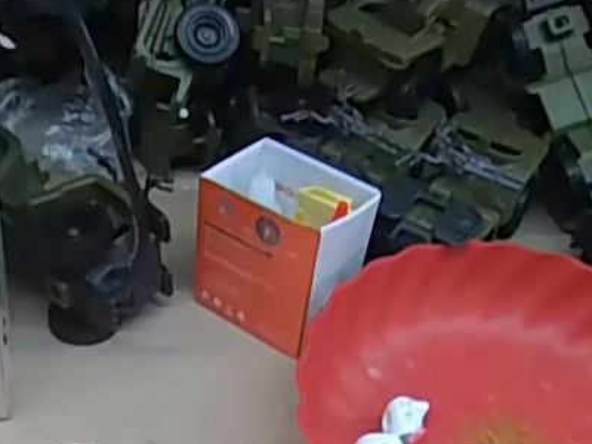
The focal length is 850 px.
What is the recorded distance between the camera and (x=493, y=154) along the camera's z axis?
0.62 meters

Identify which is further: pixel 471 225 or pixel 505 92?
pixel 505 92

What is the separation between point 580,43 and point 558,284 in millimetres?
226

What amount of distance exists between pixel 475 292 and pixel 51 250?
0.26 metres

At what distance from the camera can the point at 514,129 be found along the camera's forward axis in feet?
2.17

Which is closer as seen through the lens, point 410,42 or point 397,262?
point 397,262

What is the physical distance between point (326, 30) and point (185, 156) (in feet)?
0.47

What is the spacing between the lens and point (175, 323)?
0.55 m

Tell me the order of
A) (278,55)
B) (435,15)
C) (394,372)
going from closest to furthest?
(394,372)
(278,55)
(435,15)

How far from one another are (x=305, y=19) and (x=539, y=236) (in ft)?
0.83

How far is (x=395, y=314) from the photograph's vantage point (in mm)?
526

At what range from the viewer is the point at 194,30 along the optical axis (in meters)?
0.58

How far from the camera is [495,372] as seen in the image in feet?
1.70

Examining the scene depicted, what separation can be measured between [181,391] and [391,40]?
0.951ft

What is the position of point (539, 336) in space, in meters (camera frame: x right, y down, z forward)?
(0.153, 0.072, 0.536)

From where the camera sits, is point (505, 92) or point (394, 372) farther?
point (505, 92)

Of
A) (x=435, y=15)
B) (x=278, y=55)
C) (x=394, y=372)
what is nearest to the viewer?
(x=394, y=372)

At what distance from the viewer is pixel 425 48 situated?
625 mm

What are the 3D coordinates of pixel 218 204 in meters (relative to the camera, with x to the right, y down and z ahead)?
(-0.046, -0.010, 0.503)

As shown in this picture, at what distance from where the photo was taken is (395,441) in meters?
0.45

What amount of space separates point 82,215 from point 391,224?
0.19 meters

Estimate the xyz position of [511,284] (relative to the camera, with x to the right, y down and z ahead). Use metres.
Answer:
(0.137, 0.040, 0.542)

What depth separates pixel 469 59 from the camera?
0.70m
